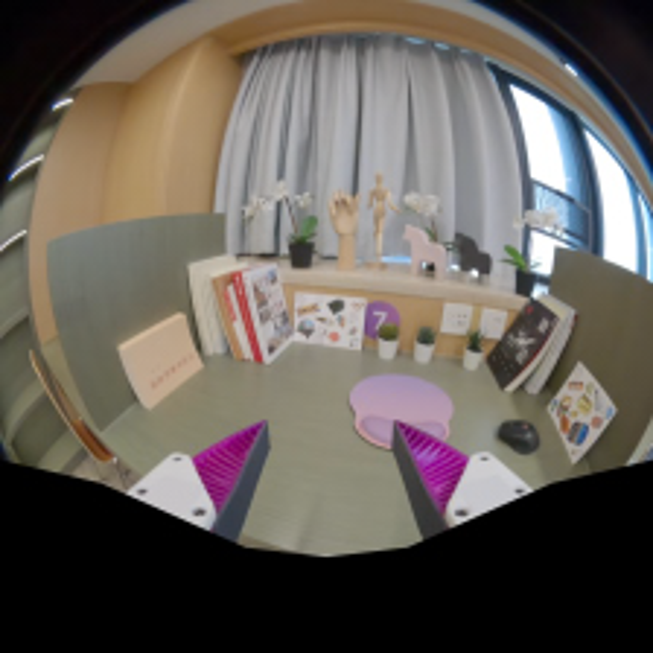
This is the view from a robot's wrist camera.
Depth-wise, the surface at <190, 234> or the surface at <287, 470>: which comes first?
=> The surface at <287, 470> is closer.
Depth-wise, the surface at <190, 389> or the surface at <502, 182>: which comes first?
=> The surface at <190, 389> is closer.
Depth-wise, the surface at <488, 225> or the surface at <263, 374>: which comes first?
=> The surface at <263, 374> is closer.
Is the surface at <362, 534> more distant from the camera than 50 cm?
=> no
Please estimate how far the surface at <263, 374> lies from the surface at <287, 470>.
=> ~29.6 cm
